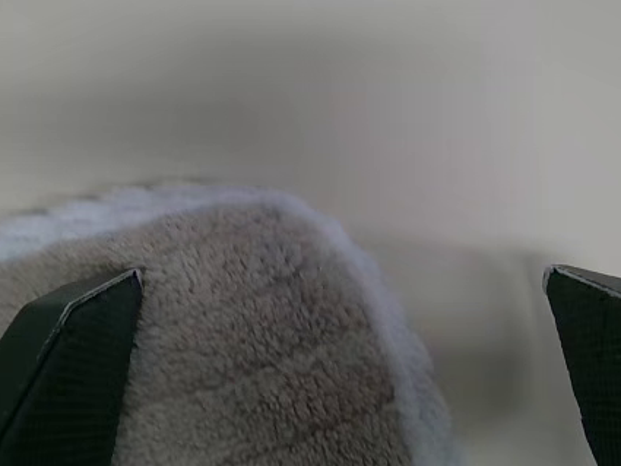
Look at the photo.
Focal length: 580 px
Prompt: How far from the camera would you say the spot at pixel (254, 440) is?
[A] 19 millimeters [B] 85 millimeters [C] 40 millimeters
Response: B

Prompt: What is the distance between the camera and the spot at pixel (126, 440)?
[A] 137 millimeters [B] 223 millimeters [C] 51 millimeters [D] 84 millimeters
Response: D

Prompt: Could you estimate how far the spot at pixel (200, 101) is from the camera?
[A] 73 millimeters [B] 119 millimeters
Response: B

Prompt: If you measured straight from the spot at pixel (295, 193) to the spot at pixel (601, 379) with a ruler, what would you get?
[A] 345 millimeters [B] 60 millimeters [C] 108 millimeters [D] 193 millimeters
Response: B

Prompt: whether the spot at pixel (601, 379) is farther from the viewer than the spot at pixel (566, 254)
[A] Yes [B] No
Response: B

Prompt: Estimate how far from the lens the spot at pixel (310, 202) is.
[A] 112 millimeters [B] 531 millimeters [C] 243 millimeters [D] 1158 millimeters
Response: A

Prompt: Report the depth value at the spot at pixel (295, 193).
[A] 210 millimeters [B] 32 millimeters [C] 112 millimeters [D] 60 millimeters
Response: C

